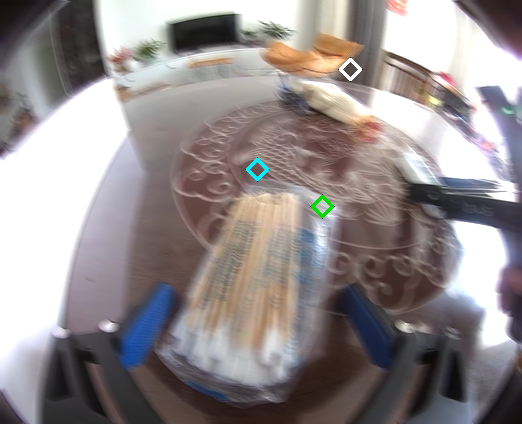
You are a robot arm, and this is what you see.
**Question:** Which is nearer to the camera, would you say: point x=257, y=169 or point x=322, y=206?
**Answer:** point x=322, y=206

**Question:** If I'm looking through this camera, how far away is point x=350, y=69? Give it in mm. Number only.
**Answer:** 1778

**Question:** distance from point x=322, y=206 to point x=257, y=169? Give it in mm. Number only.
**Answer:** 70

